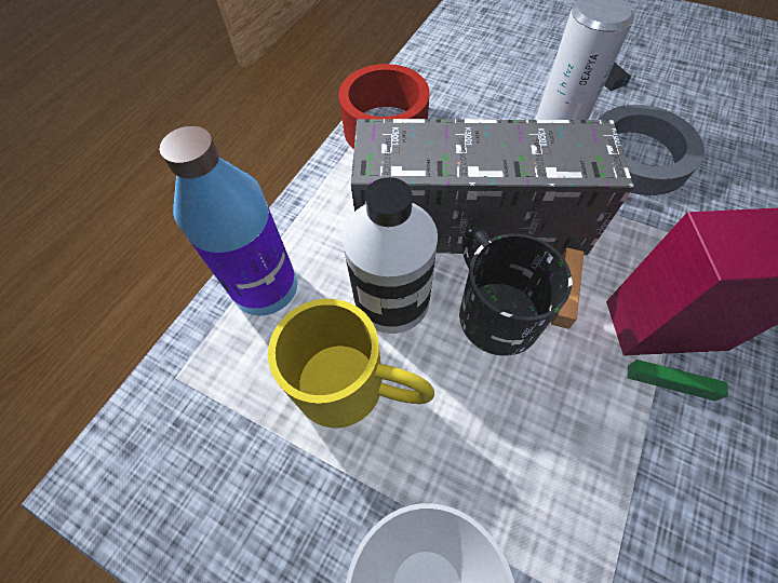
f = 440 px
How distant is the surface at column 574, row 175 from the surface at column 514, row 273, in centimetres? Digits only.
9.2
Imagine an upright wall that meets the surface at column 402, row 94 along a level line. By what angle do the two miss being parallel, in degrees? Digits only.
0
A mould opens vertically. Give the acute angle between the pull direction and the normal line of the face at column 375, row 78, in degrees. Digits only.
90
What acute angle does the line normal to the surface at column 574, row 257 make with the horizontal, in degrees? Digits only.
90
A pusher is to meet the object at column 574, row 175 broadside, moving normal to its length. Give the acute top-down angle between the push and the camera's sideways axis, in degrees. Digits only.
86
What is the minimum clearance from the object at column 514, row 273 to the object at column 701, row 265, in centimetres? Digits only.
6.0
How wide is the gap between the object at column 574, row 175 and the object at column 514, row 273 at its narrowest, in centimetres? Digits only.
0.7
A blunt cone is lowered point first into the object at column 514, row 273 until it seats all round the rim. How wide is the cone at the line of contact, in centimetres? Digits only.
6.9
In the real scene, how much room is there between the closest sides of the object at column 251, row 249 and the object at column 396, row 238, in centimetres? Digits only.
5.5
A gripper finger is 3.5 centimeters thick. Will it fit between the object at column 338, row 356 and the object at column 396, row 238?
nope
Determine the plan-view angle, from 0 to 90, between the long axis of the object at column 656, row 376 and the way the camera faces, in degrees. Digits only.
71
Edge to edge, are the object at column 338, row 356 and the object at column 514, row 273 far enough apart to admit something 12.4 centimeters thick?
nope
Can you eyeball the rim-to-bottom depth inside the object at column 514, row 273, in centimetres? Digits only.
7.2
